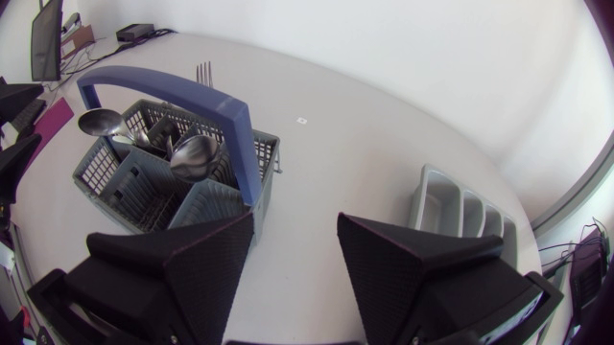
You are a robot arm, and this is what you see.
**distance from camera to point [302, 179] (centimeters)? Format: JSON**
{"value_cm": 34.3}

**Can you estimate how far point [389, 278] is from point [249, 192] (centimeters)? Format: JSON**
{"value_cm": 12.4}

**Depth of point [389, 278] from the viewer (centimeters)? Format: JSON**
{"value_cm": 6.3}

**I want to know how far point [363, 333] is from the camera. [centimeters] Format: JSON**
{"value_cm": 20.3}

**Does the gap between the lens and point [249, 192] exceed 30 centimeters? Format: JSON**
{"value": false}

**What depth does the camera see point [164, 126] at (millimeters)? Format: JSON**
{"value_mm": 247}

